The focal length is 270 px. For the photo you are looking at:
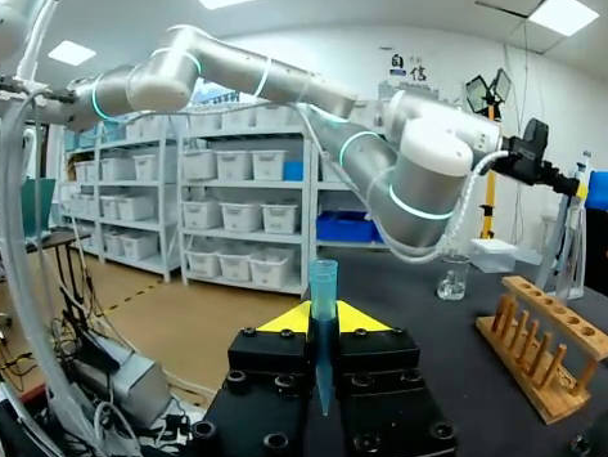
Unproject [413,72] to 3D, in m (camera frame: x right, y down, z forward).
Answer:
(1.024, -1.470, 2.120)

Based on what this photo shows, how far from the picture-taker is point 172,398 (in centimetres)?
87.1

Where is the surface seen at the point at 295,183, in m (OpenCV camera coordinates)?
(-0.069, -0.334, 2.002)

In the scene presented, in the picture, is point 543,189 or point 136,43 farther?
point 136,43

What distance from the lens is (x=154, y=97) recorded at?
42.9cm

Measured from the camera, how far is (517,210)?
6.810 feet

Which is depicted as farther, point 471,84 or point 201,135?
point 201,135

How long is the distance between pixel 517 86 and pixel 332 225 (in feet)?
8.037

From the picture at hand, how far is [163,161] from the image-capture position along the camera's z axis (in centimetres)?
218.3

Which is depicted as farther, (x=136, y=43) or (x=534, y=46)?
(x=136, y=43)

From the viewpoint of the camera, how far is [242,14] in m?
2.047

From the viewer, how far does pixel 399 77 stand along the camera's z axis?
2160 mm

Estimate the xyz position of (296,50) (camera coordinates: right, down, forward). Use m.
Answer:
(-0.110, -1.769, 2.309)

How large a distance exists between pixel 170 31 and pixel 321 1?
2194mm

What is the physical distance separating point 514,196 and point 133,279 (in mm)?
3859

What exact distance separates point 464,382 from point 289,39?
117.00 inches

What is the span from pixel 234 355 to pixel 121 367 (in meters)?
1.017

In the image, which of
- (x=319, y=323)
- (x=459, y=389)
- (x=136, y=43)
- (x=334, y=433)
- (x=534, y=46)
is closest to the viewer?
(x=319, y=323)

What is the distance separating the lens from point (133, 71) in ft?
1.385

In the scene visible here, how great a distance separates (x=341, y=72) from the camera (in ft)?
7.428

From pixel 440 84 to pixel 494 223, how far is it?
1450 mm

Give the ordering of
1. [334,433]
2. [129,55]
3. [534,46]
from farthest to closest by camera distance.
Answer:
[129,55]
[534,46]
[334,433]

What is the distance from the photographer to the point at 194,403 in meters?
0.984
